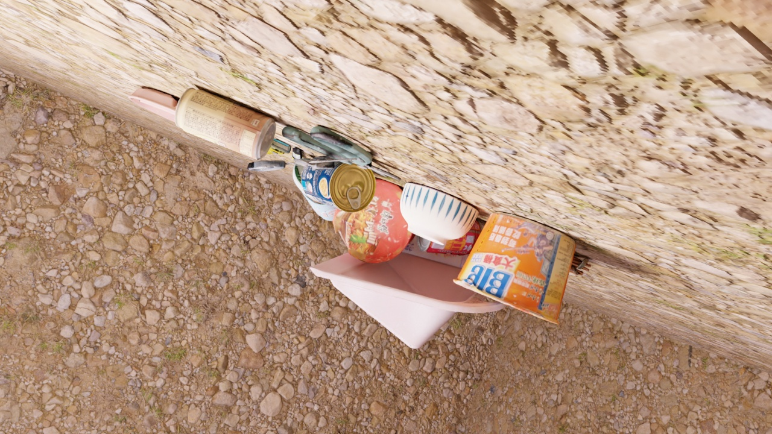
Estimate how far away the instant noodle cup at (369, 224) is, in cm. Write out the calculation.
Edges: (342, 240), (401, 189)
Actual size across the line of sight ~ 13.4 cm
Size in pixels = sqrt((401 - 342)**2 + (240 - 189)**2) = 78 px
Focal length ~ 550 px
Distance from the camera = focal length * actual size / size in pixels = 550 * 13.4 / 78 = 94.5 cm
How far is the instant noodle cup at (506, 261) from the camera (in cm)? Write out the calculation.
Edges: (472, 248), (566, 285)
Actual size across the line of sight ~ 13.8 cm
Size in pixels = sqrt((566 - 472)**2 + (285 - 248)**2) = 101 px
Distance from the camera = focal length * actual size / size in pixels = 550 * 13.8 / 101 = 75.1 cm
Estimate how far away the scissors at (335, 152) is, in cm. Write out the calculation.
Edges: (288, 126), (399, 180)
Actual size across the line of sight ~ 15.6 cm
Size in pixels = sqrt((399 - 288)**2 + (180 - 126)**2) = 123 px
Distance from the camera = focal length * actual size / size in pixels = 550 * 15.6 / 123 = 69.8 cm
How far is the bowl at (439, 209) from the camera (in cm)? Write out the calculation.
Edges: (400, 196), (472, 226)
Actual size across the line of sight ~ 11.5 cm
Size in pixels = sqrt((472 - 400)**2 + (226 - 196)**2) = 78 px
Distance from the camera = focal length * actual size / size in pixels = 550 * 11.5 / 78 = 81.1 cm
